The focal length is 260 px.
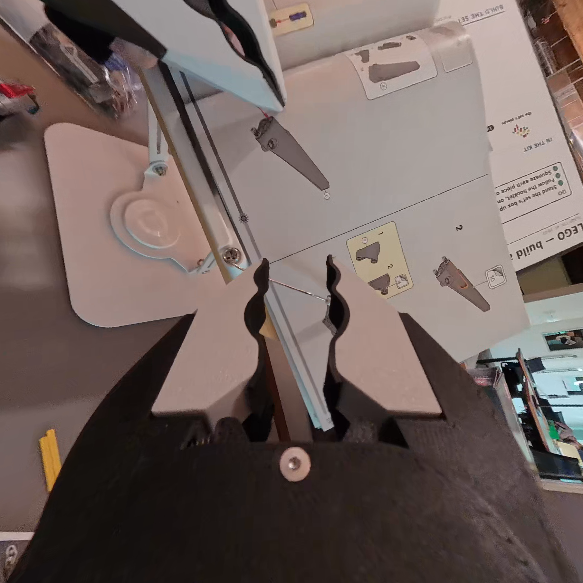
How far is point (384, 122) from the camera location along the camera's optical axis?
16.9 centimetres

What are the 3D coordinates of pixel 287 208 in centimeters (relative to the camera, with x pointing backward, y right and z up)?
(-17.2, -0.2, 5.6)

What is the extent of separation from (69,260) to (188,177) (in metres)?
0.174

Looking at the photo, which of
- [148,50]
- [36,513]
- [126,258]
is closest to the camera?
[148,50]

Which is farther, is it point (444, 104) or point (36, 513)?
point (36, 513)

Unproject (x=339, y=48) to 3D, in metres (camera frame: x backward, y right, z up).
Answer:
(-0.174, 0.033, 0.168)

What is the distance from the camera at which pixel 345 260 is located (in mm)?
186

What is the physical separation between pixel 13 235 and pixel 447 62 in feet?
1.202

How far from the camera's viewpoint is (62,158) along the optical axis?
0.268 metres

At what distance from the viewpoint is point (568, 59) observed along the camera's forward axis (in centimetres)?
428.3

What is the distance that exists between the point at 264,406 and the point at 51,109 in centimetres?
42.3

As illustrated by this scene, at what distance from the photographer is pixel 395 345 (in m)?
0.080

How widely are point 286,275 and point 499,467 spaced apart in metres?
0.144

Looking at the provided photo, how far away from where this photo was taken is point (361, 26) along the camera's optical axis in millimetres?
171

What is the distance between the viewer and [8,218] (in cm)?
23.0

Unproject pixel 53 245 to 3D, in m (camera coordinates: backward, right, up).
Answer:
(-0.248, -0.222, 0.043)

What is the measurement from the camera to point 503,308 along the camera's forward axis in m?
0.209

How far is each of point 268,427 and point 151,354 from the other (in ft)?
1.085

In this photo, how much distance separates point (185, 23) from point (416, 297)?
8.03 inches

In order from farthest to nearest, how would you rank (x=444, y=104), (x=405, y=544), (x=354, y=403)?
(x=444, y=104) > (x=354, y=403) > (x=405, y=544)

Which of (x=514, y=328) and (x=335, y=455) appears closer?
(x=335, y=455)

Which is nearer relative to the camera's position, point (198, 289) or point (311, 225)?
point (311, 225)

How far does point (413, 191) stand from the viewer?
183mm
